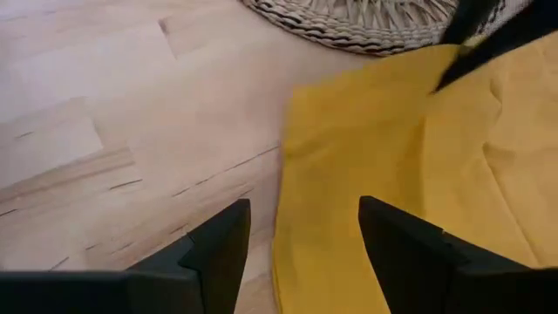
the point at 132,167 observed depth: 0.206m
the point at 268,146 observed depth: 0.226m
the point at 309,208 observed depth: 0.217m
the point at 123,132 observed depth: 0.211m
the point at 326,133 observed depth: 0.233m
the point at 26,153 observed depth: 0.197m
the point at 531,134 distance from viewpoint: 0.268m
